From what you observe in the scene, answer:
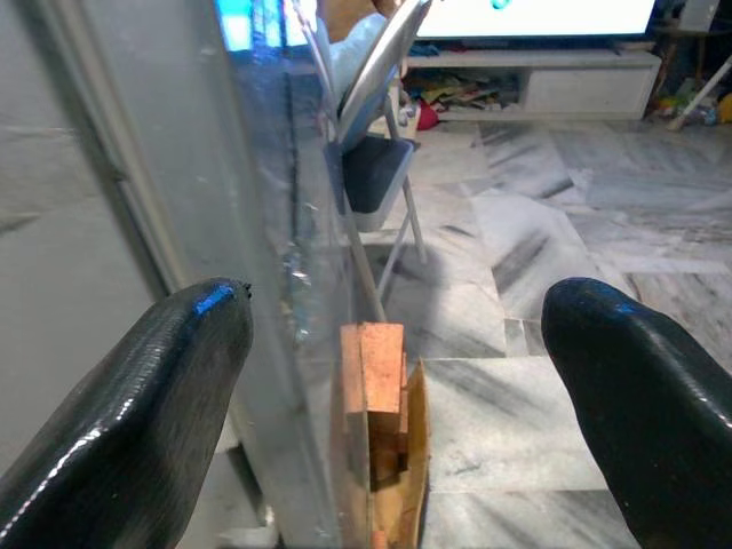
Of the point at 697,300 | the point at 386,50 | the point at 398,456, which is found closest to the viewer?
the point at 386,50

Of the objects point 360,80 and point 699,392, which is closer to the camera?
point 699,392

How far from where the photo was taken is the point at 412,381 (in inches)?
39.07

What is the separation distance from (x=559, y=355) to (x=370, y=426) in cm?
73.7

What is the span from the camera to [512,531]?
81.6 cm

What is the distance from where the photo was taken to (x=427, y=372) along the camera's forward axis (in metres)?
1.073

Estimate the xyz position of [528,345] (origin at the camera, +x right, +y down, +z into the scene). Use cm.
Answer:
(38.5, 17.3, 113.3)

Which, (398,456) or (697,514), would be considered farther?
(398,456)

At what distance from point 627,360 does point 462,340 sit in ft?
3.617

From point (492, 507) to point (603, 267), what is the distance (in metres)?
0.837

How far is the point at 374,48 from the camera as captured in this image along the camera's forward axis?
2.279ft

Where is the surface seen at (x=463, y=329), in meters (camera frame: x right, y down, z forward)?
(0.234, 0.138, 1.175)

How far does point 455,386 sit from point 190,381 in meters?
1.024

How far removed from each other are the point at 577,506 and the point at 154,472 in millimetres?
968

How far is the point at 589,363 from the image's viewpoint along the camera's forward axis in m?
0.082

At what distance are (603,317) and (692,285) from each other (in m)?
1.510

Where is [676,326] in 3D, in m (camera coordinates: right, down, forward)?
(0.051, 0.009, 0.078)

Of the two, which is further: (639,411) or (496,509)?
(496,509)

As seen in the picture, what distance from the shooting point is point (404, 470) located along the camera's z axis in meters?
0.864

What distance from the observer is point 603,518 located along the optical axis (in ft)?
2.728

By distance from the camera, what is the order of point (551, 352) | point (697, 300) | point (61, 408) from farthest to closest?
1. point (697, 300)
2. point (551, 352)
3. point (61, 408)

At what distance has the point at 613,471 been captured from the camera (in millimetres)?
80

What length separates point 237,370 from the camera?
93 millimetres
